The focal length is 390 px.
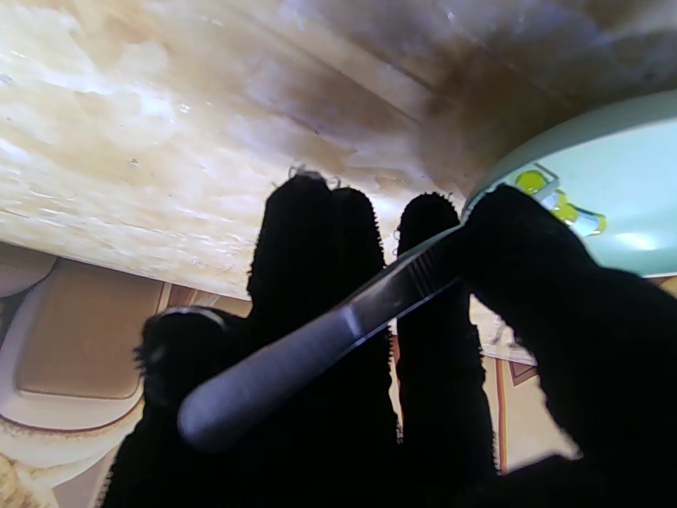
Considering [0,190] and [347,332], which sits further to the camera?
[0,190]

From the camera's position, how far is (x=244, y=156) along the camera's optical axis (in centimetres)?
15.2

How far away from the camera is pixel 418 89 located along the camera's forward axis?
10.4 centimetres

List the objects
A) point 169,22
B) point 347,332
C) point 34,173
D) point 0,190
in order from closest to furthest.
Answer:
point 347,332
point 169,22
point 34,173
point 0,190

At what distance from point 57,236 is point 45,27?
8.82 inches

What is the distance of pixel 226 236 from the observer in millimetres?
238

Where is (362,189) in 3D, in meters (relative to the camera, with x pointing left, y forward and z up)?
(-0.010, 0.159, 0.027)

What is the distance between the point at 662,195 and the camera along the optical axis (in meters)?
0.12

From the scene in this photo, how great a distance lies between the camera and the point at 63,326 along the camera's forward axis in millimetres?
311

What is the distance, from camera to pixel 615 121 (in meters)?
0.08

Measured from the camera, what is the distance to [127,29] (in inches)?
3.99

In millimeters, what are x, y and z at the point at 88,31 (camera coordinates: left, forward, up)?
(66, 104, 59)

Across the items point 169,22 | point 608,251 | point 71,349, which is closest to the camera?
point 169,22

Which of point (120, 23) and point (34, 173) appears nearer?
point (120, 23)

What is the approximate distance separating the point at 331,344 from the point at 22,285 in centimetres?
34.3

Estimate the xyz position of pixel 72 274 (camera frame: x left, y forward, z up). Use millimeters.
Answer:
(220, 331, -17)

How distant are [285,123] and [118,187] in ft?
0.38

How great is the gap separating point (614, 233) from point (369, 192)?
96mm

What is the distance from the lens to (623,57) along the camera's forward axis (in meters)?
0.08

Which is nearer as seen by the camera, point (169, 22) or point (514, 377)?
point (169, 22)

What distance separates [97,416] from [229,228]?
0.644 feet

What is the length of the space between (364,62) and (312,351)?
74mm

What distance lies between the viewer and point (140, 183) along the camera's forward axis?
188mm
